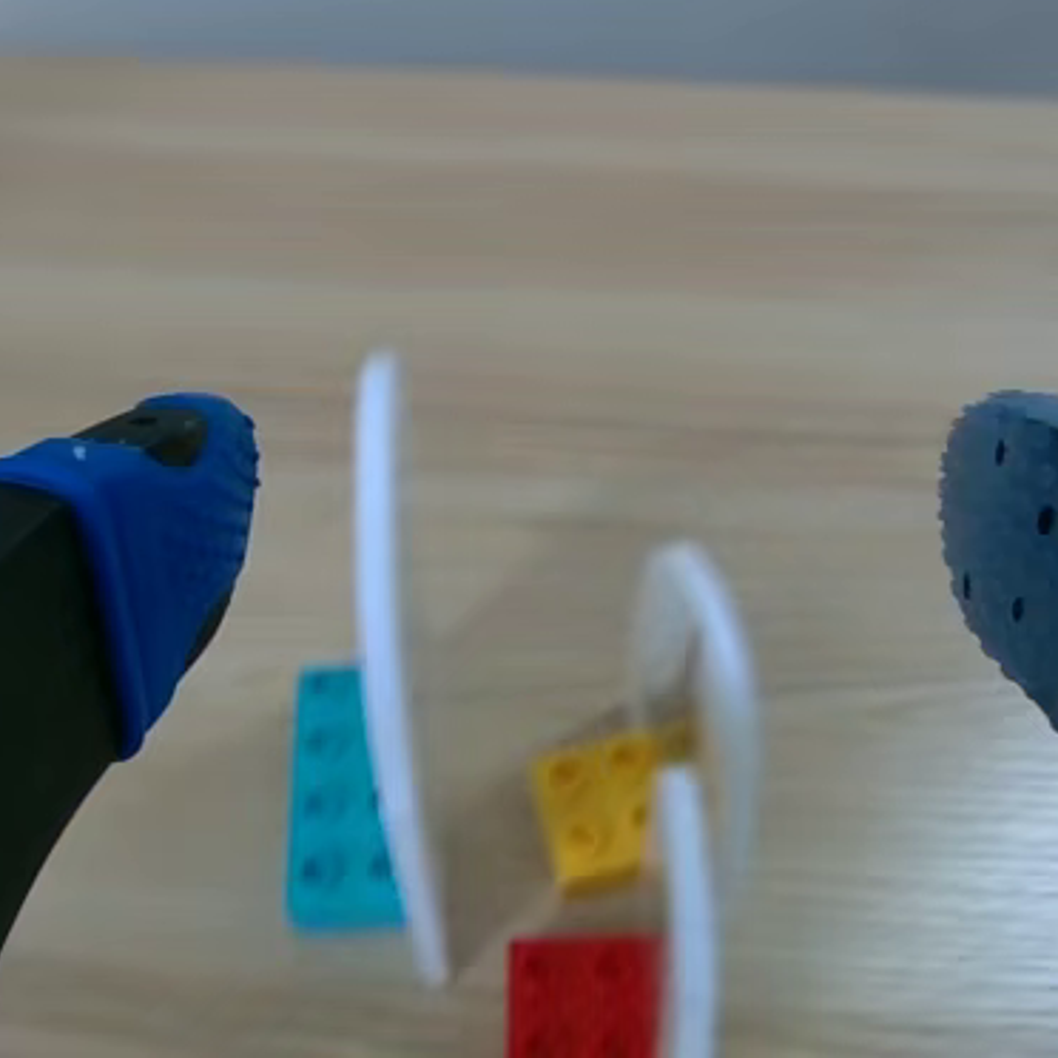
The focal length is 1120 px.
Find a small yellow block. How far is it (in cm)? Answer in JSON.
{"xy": [595, 786], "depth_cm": 27.4}
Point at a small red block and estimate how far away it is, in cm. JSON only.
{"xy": [581, 988], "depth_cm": 24.6}
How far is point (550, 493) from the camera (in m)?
0.354
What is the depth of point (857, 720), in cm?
30.5
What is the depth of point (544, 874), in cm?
27.7
